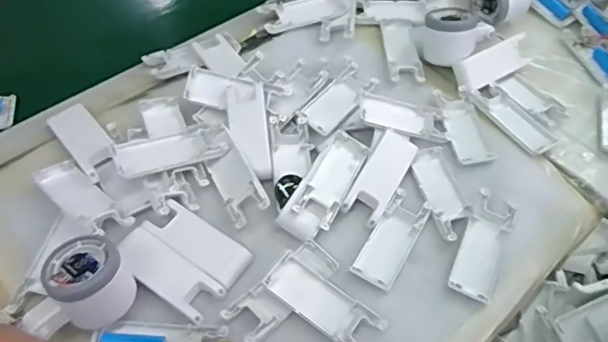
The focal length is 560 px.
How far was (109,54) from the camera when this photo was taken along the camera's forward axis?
0.83 m

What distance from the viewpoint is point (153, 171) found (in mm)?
519

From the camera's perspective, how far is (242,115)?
559 mm

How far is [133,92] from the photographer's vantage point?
0.59 meters

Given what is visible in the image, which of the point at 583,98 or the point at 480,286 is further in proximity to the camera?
the point at 583,98

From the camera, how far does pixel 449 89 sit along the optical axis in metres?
0.63

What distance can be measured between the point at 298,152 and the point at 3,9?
17.37 inches

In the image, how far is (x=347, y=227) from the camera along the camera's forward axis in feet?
1.72

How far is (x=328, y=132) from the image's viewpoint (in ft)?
1.90

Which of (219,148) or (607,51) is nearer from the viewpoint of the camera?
(219,148)

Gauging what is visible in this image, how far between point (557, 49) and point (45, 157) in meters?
0.60

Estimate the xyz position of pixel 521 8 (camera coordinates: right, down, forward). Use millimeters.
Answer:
(272, -204, 700)

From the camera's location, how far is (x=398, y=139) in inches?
22.21

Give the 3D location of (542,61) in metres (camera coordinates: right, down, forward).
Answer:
(0.288, -0.132, 0.676)

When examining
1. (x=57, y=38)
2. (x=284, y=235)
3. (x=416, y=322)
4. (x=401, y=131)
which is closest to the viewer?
(x=416, y=322)

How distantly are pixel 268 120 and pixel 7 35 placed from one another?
0.41m

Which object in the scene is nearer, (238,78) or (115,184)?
(115,184)

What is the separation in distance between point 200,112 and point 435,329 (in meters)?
0.31

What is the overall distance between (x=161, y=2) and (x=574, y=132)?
0.60m

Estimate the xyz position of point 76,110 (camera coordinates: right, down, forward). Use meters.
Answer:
(-0.228, -0.060, 0.560)

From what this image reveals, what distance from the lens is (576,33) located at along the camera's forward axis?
27.96 inches

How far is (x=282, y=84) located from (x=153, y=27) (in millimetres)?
354

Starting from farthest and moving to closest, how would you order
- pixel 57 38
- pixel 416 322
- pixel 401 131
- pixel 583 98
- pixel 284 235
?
1. pixel 57 38
2. pixel 583 98
3. pixel 401 131
4. pixel 284 235
5. pixel 416 322
